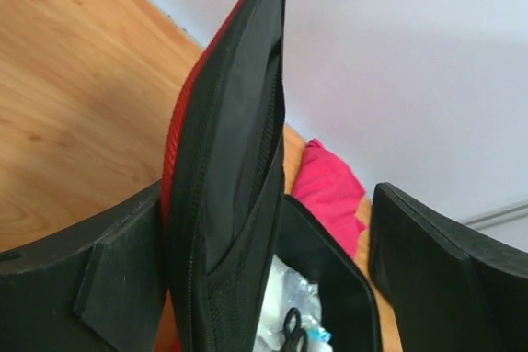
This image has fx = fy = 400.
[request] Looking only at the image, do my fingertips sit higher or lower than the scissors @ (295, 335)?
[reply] In the image, the fingertips appear higher than the scissors @ (295, 335).
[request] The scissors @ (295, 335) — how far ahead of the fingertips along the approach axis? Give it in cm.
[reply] Looking down the gripper's axis, the fingertips are behind the scissors @ (295, 335) by 2.2 cm.
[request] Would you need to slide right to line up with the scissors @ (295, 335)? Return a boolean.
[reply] True
